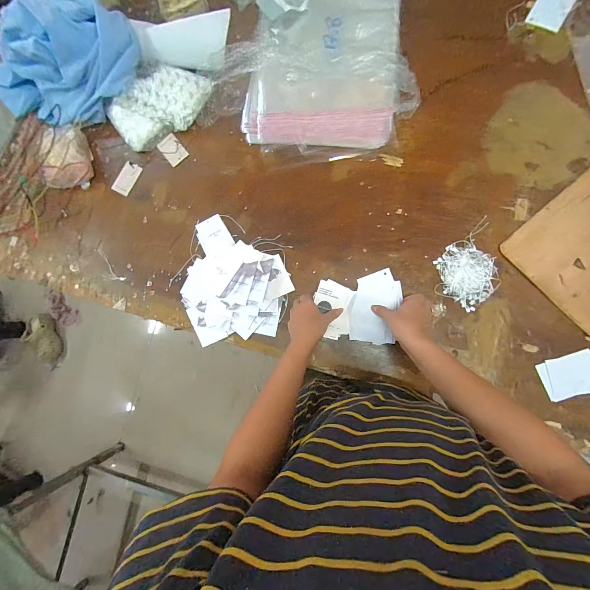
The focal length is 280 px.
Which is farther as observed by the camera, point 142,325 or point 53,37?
point 142,325

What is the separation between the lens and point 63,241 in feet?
2.29

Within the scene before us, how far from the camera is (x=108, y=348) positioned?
1490mm

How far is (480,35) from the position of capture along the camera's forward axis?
24.86 inches

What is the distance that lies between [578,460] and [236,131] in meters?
0.80

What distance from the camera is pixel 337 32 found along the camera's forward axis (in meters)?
0.61

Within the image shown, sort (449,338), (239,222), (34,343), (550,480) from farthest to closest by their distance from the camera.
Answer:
(34,343)
(239,222)
(449,338)
(550,480)

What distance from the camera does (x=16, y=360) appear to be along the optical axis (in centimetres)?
150.7

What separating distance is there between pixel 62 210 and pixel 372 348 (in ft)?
2.63

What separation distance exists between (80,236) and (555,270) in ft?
3.46

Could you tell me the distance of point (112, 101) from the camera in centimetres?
68.1

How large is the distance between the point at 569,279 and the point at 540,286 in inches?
2.00

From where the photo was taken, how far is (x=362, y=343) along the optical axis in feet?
1.96

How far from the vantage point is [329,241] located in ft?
2.04

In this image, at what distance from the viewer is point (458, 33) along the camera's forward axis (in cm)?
63.8

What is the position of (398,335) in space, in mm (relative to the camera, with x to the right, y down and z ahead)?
(180, 70, 495)

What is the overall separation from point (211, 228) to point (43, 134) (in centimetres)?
48.7

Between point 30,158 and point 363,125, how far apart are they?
0.81 m

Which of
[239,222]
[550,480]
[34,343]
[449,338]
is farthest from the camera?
[34,343]

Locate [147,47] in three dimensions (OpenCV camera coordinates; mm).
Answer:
(-338, -569, 652)

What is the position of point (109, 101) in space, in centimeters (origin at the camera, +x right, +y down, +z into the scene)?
(-45.1, -46.8, 68.9)

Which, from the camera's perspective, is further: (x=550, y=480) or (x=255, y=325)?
(x=255, y=325)

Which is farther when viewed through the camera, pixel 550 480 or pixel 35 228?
pixel 35 228
